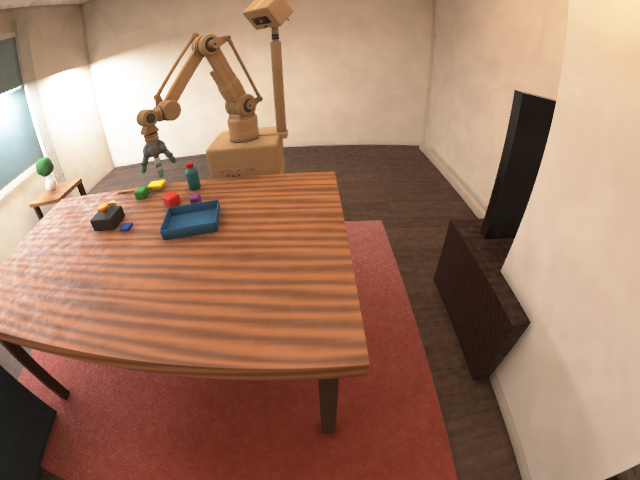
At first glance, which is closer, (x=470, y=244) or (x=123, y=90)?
(x=470, y=244)

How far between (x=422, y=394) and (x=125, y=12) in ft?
16.173

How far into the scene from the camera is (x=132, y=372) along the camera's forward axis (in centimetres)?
133.7

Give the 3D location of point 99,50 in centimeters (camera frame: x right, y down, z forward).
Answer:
(-302.6, -260.1, 276.0)

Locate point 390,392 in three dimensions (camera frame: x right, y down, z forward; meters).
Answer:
(0.339, 0.732, 1.292)

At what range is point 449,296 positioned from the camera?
5.410 feet

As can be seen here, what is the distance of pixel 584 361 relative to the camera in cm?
67.4

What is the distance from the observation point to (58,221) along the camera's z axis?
1.177 m

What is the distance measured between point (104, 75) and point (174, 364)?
4406 millimetres

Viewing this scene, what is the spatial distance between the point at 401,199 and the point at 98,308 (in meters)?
2.542

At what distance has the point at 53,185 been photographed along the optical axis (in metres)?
2.161

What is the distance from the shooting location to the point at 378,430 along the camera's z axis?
114.2cm

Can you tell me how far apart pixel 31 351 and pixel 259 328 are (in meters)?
2.071

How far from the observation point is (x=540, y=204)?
95.0 centimetres

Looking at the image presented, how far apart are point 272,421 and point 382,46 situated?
387.5 cm

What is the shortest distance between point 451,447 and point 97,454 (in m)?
1.698

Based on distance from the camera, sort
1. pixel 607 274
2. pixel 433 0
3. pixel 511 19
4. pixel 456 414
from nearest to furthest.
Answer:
pixel 607 274
pixel 456 414
pixel 511 19
pixel 433 0

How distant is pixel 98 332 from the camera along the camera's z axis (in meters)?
0.675

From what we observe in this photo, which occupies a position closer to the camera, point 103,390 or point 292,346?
point 292,346

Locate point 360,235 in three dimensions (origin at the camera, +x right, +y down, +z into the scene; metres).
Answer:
(0.310, -0.034, 2.290)

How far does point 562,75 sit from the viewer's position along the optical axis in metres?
0.695

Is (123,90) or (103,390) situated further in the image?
(123,90)

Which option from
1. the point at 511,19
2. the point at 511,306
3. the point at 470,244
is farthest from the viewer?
the point at 511,19
